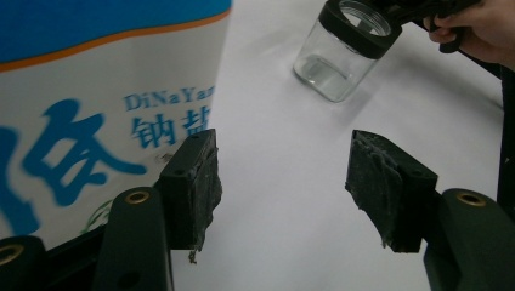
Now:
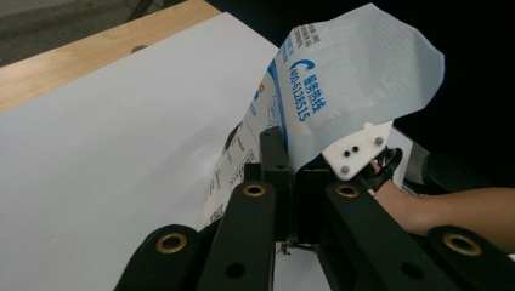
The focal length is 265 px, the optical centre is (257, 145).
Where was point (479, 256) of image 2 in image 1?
on the gripper
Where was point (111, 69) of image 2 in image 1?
out of view
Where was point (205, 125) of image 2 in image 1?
[277, 29]
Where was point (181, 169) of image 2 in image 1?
[254, 62]
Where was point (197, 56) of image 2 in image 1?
out of view
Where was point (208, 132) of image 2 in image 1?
[281, 36]
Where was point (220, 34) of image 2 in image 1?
out of view
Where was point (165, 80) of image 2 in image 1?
out of view
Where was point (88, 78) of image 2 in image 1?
out of view
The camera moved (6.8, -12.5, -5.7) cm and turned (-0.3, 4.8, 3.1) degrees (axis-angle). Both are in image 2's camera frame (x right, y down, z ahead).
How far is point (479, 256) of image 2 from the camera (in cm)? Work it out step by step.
Match in image 1: it moves with the camera, so can't triangulate
Depth ~ 5.4 cm
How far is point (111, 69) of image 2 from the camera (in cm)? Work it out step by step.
Match in image 1: out of view, so can't triangulate
Depth ~ 40.0 cm
